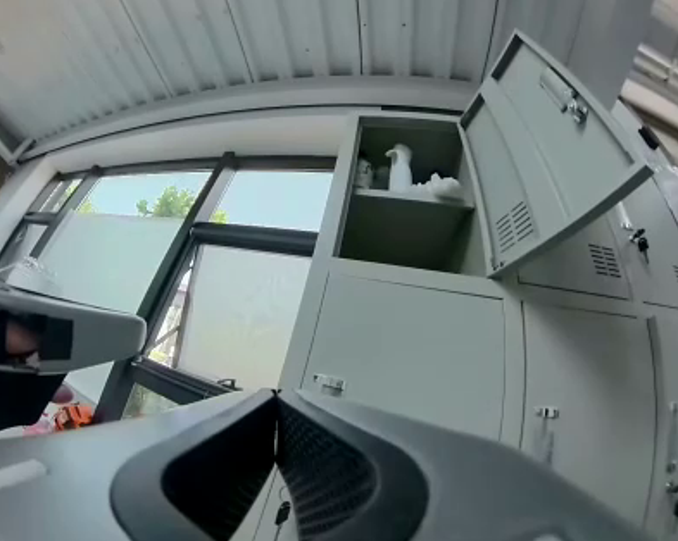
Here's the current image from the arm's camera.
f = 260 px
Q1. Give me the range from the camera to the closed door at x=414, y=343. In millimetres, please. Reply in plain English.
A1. The closed door at x=414, y=343 sits 342 millimetres from the camera.

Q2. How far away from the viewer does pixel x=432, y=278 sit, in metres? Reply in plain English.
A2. The range from the camera to pixel x=432, y=278 is 0.387 metres.

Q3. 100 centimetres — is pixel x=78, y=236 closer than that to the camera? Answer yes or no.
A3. no

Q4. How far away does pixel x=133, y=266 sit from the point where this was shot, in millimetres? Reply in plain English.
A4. Seen from the camera, pixel x=133, y=266 lies at a depth of 1369 millimetres.

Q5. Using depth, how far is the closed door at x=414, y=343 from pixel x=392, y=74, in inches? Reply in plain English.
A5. The distance of the closed door at x=414, y=343 from pixel x=392, y=74 is about 64.9 inches.

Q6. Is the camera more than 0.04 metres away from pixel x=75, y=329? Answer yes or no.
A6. yes

